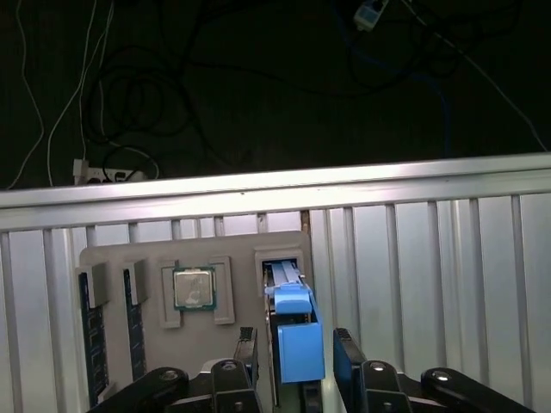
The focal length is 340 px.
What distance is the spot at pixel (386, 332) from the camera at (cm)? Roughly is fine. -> 32
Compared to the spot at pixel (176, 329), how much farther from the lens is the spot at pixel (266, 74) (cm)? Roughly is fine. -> 84
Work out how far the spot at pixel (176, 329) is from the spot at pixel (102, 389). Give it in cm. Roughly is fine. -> 8
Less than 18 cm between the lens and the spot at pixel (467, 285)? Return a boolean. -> false
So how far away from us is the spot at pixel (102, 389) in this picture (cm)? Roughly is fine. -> 29
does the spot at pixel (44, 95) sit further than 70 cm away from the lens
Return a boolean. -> true
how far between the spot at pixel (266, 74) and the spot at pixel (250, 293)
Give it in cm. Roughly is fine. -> 100
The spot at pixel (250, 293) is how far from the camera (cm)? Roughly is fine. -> 30
